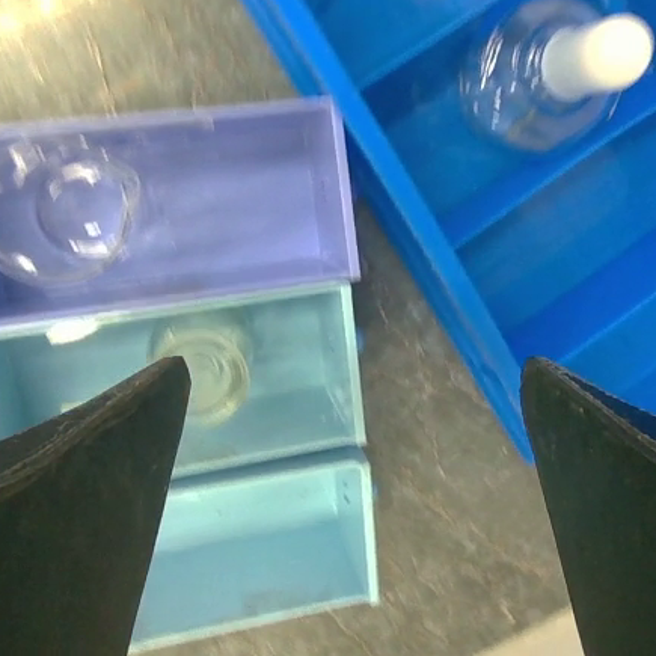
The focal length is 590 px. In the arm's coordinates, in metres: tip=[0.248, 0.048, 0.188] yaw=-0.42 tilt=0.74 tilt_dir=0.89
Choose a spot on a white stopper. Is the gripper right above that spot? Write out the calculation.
White stopper: at (596, 59)
Spot straight below the gripper: (280, 285)
Offset right in the picture ~ 0.113 m
Offset up in the picture ~ 0.098 m
Picture right, in the arm's axes = (cos(yaw), sin(yaw)) = (cos(-0.42), sin(-0.42)) = (0.913, -0.408)
Picture up, in the arm's axes = (-sin(yaw), cos(yaw)) = (0.408, 0.913)
Move = offset right * picture right + offset up * picture up = 0.113 * (0.913, -0.408) + 0.098 * (0.408, 0.913) = (0.143, 0.043) m
Goal = tip + move = (0.248, 0.048) + (0.143, 0.043) = (0.391, 0.091) m
Length of the move = sqrt(0.143**2 + 0.043**2) = 0.149 m
Lined up (within 0.02 m)? 0.149 >= 0.02, so no
